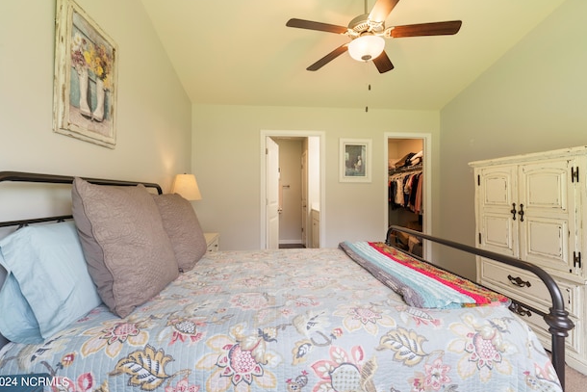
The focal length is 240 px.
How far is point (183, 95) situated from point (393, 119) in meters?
2.88

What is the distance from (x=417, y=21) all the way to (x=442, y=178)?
217 centimetres

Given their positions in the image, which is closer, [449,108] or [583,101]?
[583,101]

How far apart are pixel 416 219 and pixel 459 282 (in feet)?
11.5

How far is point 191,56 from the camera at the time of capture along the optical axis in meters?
2.51

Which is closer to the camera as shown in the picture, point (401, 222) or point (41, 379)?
point (41, 379)

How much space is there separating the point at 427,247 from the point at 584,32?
2.62 m

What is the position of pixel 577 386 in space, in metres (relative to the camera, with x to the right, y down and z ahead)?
(1.70, 1.14, 1.47)

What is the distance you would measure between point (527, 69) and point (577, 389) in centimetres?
255

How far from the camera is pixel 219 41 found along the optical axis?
7.69 feet

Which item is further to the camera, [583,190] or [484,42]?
[484,42]

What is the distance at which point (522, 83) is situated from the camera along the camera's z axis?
2.38 metres

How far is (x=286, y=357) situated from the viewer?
779 millimetres

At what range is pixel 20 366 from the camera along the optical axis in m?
0.72

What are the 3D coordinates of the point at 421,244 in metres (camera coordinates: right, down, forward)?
(1.92, 0.72, 3.65)

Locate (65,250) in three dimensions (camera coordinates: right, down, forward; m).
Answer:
(-0.87, 0.21, 0.91)

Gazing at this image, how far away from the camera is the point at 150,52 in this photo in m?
2.13

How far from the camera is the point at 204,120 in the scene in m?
3.32

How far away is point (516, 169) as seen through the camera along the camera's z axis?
1.96 m

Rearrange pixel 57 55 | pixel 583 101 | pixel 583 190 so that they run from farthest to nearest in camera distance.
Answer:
pixel 583 101
pixel 583 190
pixel 57 55

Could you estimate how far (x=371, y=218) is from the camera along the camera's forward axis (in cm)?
354

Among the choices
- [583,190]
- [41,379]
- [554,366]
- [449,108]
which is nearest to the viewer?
[41,379]

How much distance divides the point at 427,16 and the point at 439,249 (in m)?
2.88
